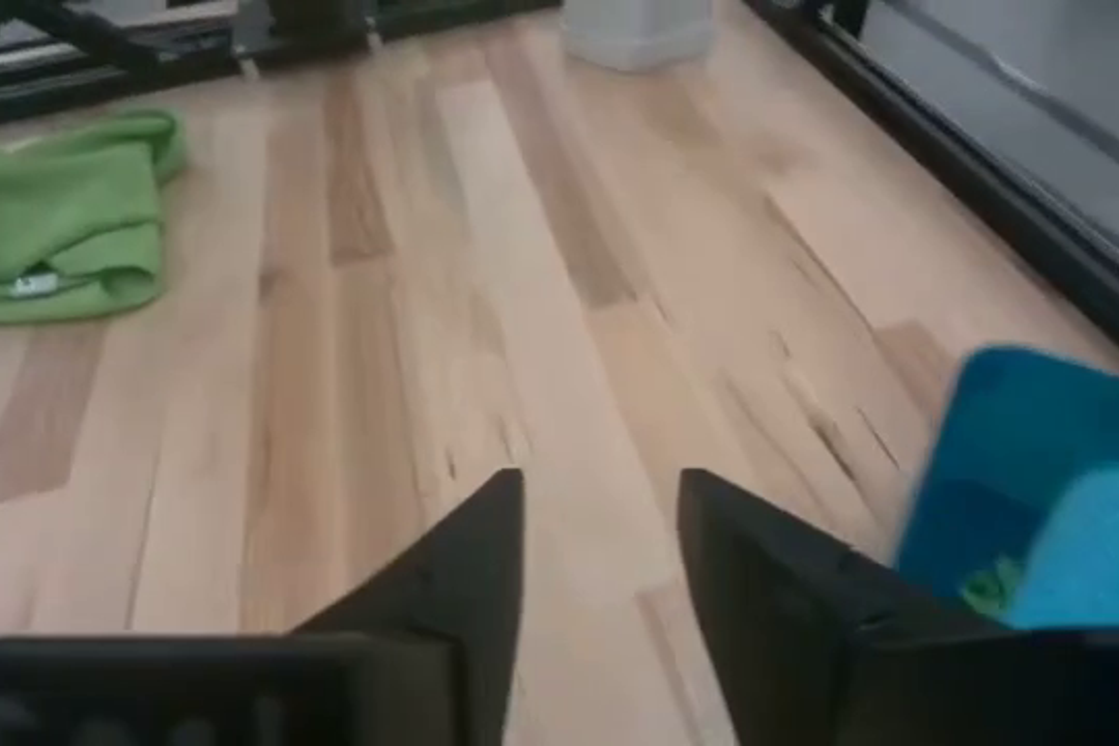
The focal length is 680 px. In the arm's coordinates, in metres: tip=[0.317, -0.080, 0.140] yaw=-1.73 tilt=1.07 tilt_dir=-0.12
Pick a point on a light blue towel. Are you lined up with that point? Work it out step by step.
Light blue towel: at (1111, 562)
Going straight down, the gripper lands at: (601, 729)
Error right in the picture ≈ 0.131 m
Error up in the picture ≈ 0.017 m
Picture right, in the arm's axes = (cos(yaw), sin(yaw)) = (cos(-1.73), sin(-1.73)) = (-0.159, -0.987)
Picture up, in the arm's axes = (-sin(yaw), cos(yaw)) = (0.987, -0.159)
Move = error right × picture right + error up × picture up = 0.131 × (-0.159, -0.987) + 0.017 × (0.987, -0.159) = (-0.004, -0.132) m
Goal = tip + move = (0.317, -0.080) + (-0.004, -0.132) = (0.313, -0.212) m
Distance to move = √((-0.004)² + (-0.132)²) = 0.132 m
Lined up (within 0.02 m)? 0.132 ≥ 0.02, so no
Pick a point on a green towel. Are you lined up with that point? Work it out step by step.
Green towel: at (34, 245)
Going straight down, the gripper lands at: (601, 729)
Error right in the picture ≈ -0.314 m
Error up in the picture ≈ 0.254 m
Picture right, in the arm's axes = (cos(yaw), sin(yaw)) = (cos(-1.73), sin(-1.73)) = (-0.159, -0.987)
Picture up, in the arm's axes = (-sin(yaw), cos(yaw)) = (0.987, -0.159)
Move = error right × picture right + error up × picture up = -0.314 × (-0.159, -0.987) + 0.254 × (0.987, -0.159) = (0.301, 0.270) m
Goal = tip + move = (0.317, -0.080) + (0.301, 0.270) = (0.618, 0.190) m
Distance to move = √(0.301² + 0.270²) = 0.404 m
Lined up (within 0.02 m)? 0.404 ≥ 0.02, so no
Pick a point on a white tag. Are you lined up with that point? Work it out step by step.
White tag: at (34, 287)
Going straight down, the gripper lands at: (601, 729)
Error right in the picture ≈ -0.315 m
Error up in the picture ≈ 0.236 m
Picture right, in the arm's axes = (cos(yaw), sin(yaw)) = (cos(-1.73), sin(-1.73)) = (-0.159, -0.987)
Picture up, in the arm's axes = (-sin(yaw), cos(yaw)) = (0.987, -0.159)
Move = error right × picture right + error up × picture up = -0.315 × (-0.159, -0.987) + 0.236 × (0.987, -0.159) = (0.283, 0.273) m
Goal = tip + move = (0.317, -0.080) + (0.283, 0.273) = (0.600, 0.193) m
Distance to move = √(0.283² + 0.273²) = 0.393 m
Lined up (within 0.02 m)? 0.393 ≥ 0.02, so no
